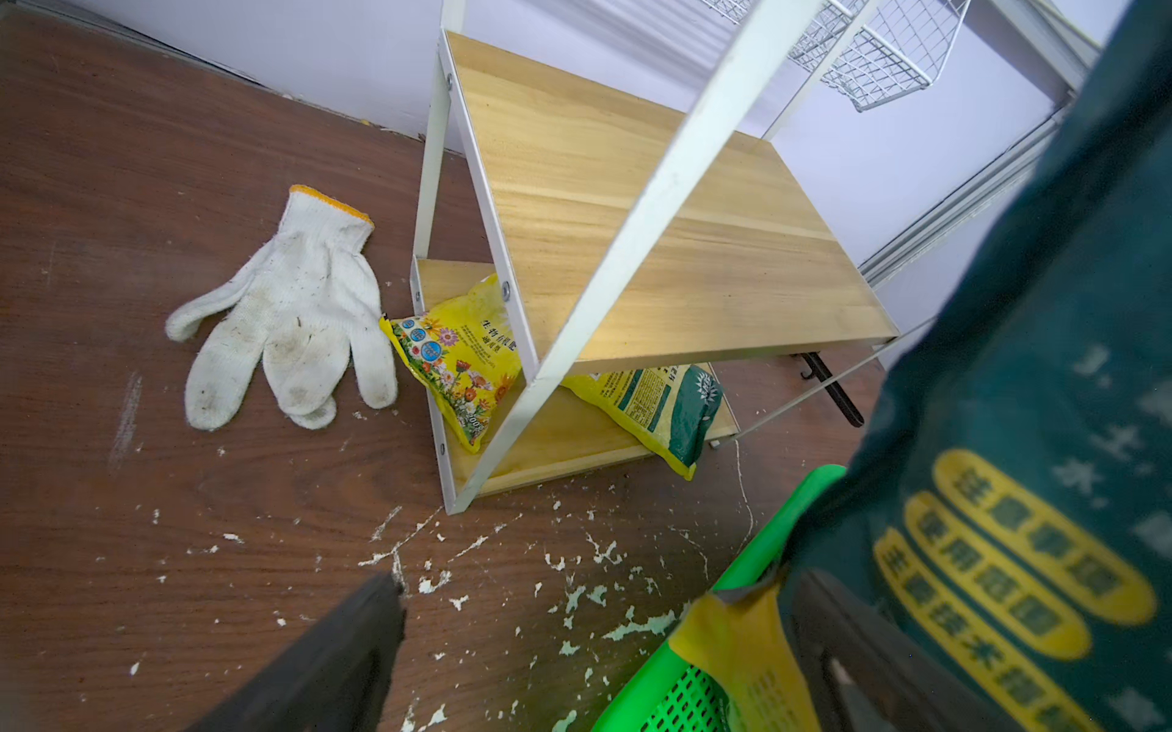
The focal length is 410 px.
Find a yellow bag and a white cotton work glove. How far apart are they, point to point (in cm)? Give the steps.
Yellow bag: pixel (458, 346), depth ≈ 29.9 cm
White cotton work glove: pixel (303, 293), depth ≈ 31.3 cm
Gap across the image ≈ 12.9 cm
Depth gap = 31.3 − 29.9 = 1.4 cm
Total distance = √(gap across the image² + depth gap²) = √(12.9² + 1.4²) = 13.0 cm
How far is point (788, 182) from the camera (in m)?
0.348
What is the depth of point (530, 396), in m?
0.158
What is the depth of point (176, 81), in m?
0.376
